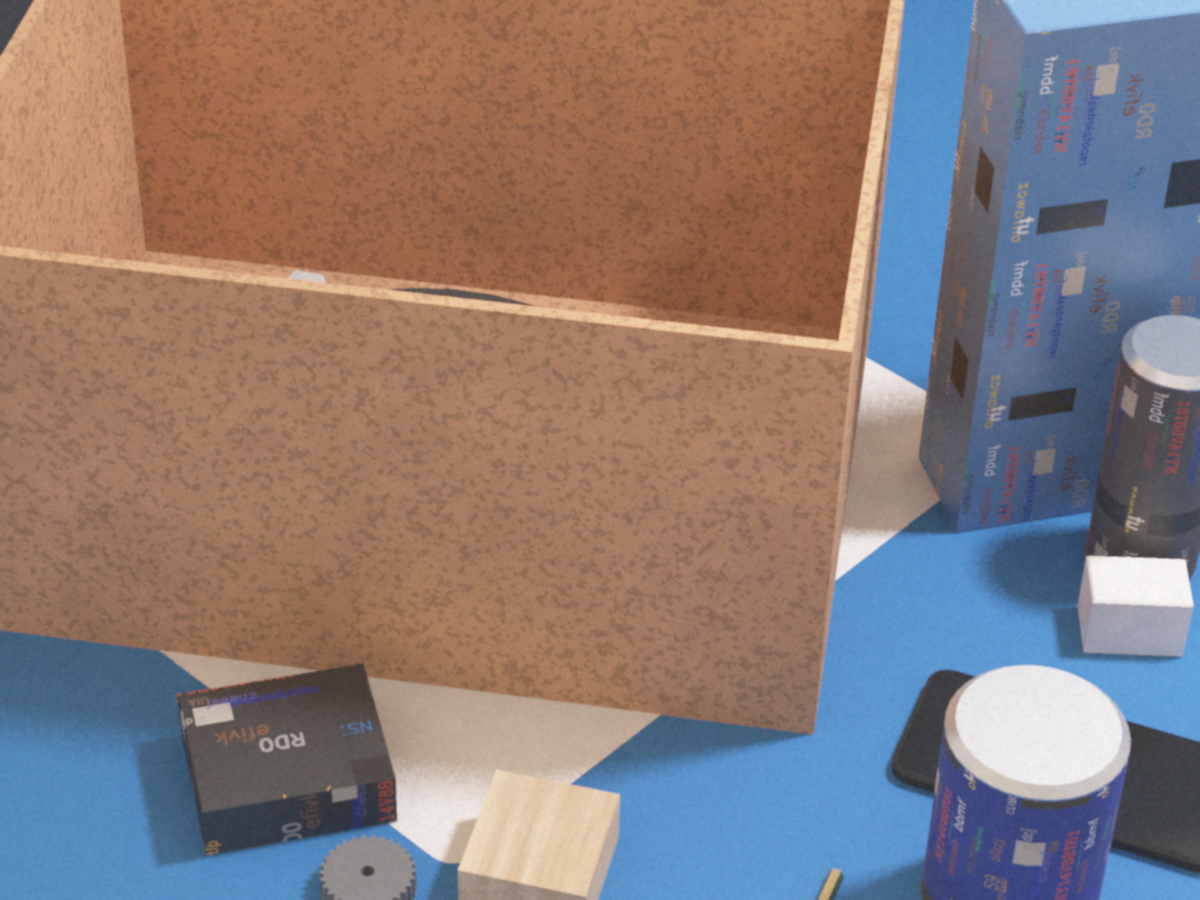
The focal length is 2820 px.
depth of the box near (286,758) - 1.21m
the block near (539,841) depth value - 1.18m
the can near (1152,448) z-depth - 1.28m
